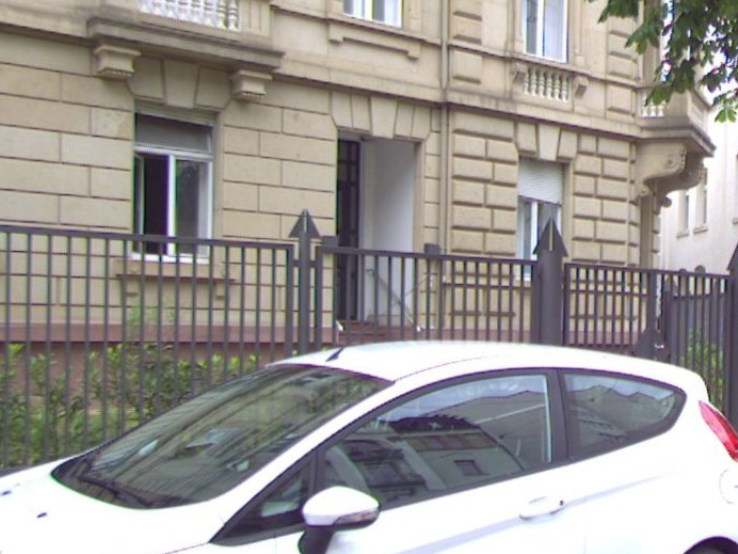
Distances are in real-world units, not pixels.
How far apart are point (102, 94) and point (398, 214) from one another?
510cm

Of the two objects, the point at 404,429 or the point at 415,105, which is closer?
the point at 404,429

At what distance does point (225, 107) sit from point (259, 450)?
11781mm

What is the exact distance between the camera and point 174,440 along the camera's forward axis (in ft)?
15.7

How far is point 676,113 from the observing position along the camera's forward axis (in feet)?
61.1

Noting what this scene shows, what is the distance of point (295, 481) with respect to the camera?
5.15m

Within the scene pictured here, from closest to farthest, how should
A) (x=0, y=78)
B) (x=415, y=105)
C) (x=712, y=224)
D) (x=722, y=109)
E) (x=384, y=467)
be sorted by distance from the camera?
(x=384, y=467) < (x=722, y=109) < (x=0, y=78) < (x=415, y=105) < (x=712, y=224)

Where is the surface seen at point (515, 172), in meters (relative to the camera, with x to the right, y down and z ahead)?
(2.43, -1.67, 17.37)

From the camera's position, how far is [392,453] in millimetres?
5200

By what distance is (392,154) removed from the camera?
702 inches

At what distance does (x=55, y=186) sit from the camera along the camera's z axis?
14.0 m

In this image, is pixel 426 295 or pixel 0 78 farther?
pixel 426 295

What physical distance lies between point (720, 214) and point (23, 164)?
2712 cm

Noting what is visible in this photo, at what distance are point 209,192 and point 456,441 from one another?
10.8 meters

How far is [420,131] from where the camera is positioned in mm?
16763

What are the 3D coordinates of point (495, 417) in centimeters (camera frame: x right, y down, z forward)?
(54, 58, 452)

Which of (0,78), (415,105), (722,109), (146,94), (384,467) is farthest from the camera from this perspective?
(415,105)

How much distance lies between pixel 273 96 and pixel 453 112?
2.99 m

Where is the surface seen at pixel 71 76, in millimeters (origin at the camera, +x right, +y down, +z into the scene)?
(-3586, -2380, 14185)

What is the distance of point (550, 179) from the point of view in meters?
18.1

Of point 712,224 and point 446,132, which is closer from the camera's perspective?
point 446,132

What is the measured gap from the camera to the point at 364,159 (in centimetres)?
1832

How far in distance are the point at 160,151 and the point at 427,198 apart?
4087 millimetres
